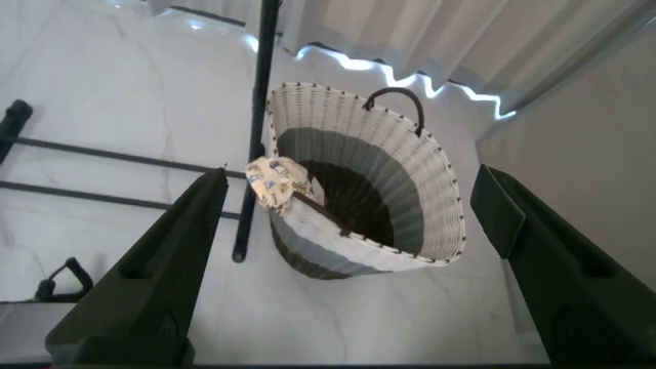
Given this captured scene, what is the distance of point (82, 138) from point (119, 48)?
1.284 ft

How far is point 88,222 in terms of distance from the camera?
0.928 metres

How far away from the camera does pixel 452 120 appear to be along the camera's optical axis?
4.860 ft

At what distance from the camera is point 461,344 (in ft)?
3.463

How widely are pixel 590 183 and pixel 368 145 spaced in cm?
68.8

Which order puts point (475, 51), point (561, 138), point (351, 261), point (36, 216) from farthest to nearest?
point (475, 51), point (561, 138), point (36, 216), point (351, 261)

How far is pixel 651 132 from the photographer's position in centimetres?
85.7

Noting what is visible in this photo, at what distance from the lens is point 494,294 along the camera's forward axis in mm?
1164

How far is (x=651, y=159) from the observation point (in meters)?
0.847

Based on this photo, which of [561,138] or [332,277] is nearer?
[332,277]

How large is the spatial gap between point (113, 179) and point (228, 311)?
528 millimetres

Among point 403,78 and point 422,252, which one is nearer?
point 422,252

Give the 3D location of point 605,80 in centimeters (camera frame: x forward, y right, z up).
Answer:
(99.3, 85.0, 32.3)

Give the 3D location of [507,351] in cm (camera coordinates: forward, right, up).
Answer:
(108.3, 60.1, -54.3)

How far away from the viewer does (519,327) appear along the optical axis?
3.666 ft

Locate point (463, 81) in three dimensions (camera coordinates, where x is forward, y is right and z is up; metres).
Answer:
(1.514, 0.633, 0.482)

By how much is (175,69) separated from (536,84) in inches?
57.53

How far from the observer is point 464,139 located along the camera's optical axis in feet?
4.780

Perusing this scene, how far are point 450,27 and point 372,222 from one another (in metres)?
0.848

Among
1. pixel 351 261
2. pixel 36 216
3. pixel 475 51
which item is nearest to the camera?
pixel 351 261

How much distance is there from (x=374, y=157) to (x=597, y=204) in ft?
2.184

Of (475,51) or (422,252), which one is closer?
(422,252)

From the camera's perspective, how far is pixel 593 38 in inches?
46.43
